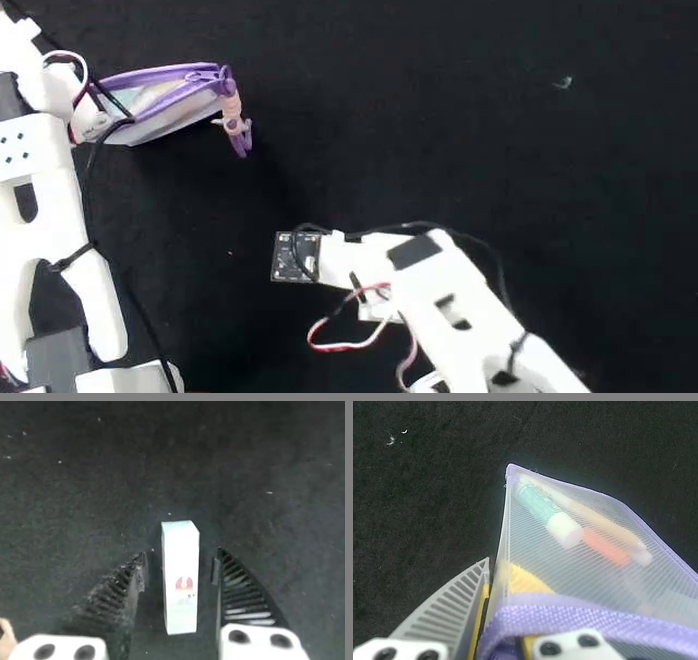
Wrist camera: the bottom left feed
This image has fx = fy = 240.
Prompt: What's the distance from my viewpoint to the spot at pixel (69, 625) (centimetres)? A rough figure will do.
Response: 9

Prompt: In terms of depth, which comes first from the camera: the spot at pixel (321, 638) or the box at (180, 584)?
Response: box at (180, 584)

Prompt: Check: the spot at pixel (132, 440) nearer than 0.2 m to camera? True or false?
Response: True

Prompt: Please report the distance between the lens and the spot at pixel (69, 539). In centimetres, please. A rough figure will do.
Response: 13

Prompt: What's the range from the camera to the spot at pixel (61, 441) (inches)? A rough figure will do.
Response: 4

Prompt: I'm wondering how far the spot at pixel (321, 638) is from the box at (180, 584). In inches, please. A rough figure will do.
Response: 5

